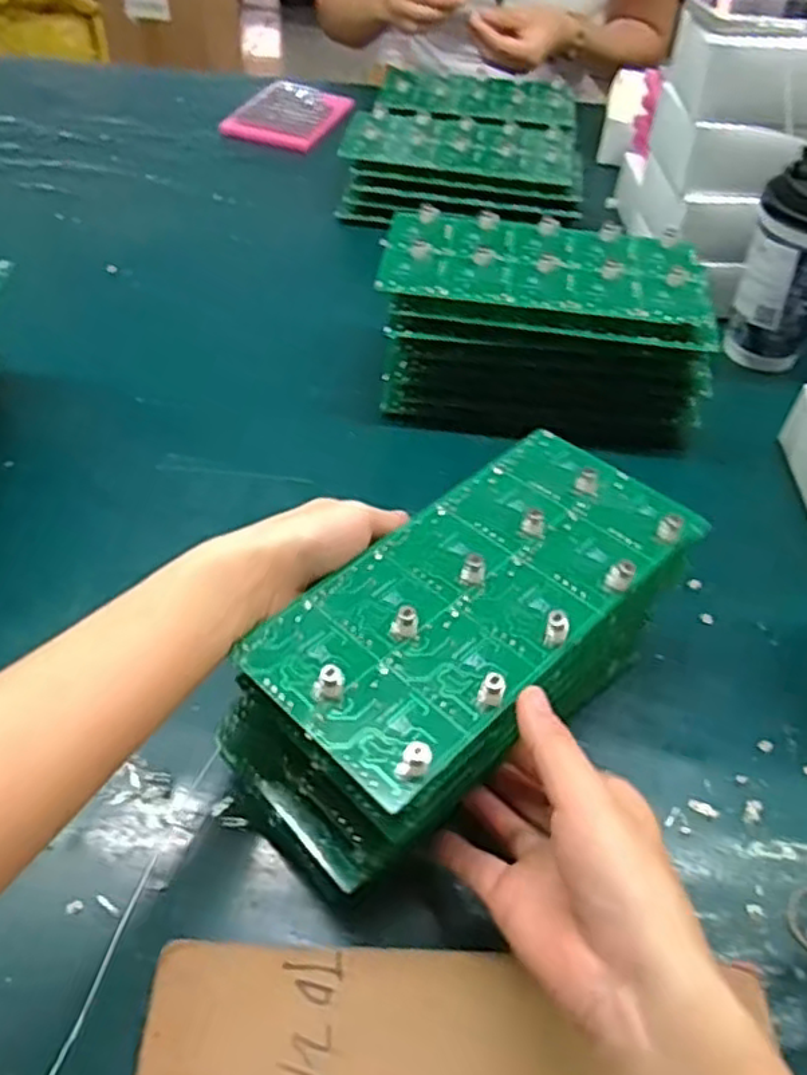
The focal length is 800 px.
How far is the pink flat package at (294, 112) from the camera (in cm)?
96.1
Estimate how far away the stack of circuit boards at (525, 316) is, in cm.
60.5
